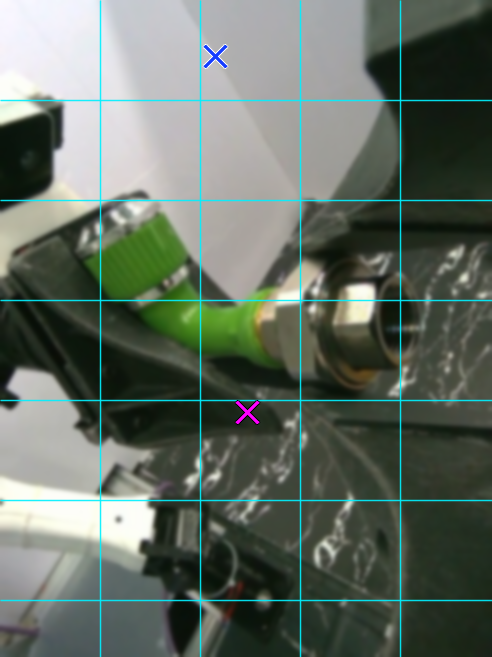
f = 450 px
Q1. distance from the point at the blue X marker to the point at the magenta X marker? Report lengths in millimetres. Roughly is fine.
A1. roughly 922 millimetres

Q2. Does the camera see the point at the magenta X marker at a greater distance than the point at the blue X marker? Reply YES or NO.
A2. NO

